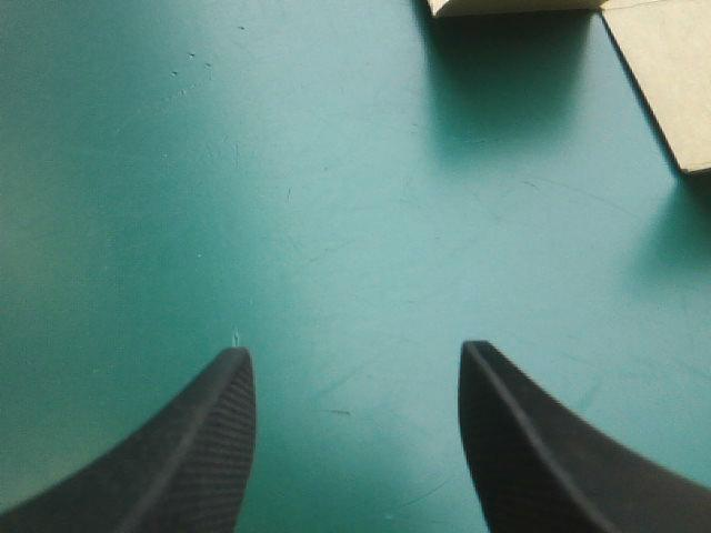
lateral correction for the box at x=667, y=67:
right
camera-to-box at x=667, y=67 distance:
28 cm
vertical end effector jog to the box at x=667, y=67 in wrist frame:
up: 5 cm
